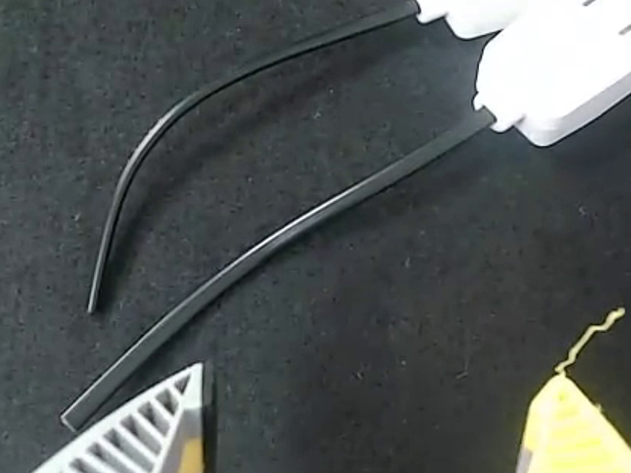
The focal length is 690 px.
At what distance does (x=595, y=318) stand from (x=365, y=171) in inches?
2.69

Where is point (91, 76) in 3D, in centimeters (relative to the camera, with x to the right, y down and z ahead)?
(-6.8, -4.9, 21.0)

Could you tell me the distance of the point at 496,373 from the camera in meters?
0.170

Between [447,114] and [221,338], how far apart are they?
88 mm

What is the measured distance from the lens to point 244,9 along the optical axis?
21.7 centimetres

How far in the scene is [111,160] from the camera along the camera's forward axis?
0.648 ft

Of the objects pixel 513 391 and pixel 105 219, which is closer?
pixel 513 391

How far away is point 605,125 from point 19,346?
167 mm

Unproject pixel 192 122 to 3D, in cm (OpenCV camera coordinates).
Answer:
(-3.6, -3.3, 20.2)

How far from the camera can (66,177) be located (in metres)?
0.196

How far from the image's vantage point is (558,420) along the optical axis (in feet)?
0.385

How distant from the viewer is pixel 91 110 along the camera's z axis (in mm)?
205

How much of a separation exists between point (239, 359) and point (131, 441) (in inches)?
2.79

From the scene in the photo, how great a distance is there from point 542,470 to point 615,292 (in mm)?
84

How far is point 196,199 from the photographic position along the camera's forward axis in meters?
0.191

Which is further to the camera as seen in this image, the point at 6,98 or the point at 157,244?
the point at 6,98

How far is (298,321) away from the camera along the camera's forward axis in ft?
0.578

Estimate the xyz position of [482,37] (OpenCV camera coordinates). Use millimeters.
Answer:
(47, -57, 209)

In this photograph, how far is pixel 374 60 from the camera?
0.208m

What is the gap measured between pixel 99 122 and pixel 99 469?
0.428ft
